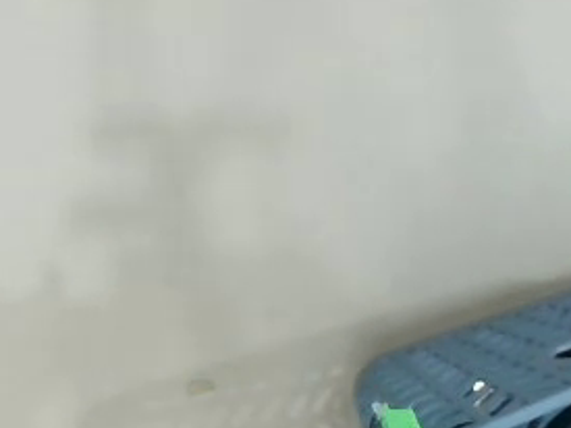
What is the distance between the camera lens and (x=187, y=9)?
12.14 inches

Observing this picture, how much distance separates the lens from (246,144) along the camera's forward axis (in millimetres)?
315

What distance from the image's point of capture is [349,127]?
32.1 cm

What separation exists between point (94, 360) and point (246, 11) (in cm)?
16.0

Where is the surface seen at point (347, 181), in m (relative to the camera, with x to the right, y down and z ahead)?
(0.026, -0.014, 0.323)

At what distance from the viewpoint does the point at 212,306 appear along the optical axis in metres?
0.318

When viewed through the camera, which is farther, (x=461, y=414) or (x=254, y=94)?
(x=254, y=94)

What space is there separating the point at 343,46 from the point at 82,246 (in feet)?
0.455

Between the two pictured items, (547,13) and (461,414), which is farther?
(547,13)

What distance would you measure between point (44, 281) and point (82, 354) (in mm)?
34

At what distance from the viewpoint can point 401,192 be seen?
0.326m

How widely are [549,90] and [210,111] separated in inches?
6.12

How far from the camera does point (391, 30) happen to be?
1.053 ft

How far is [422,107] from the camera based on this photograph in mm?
325

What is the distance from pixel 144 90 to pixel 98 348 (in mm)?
109

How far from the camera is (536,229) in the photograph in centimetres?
33.7

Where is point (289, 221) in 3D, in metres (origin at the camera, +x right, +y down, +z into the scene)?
(0.002, 0.003, 0.320)

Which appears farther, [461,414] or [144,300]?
[144,300]

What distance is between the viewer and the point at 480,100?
329 mm

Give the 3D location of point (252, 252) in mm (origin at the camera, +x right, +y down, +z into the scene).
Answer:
(-14, 16, 319)

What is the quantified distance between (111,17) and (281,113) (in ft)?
0.272
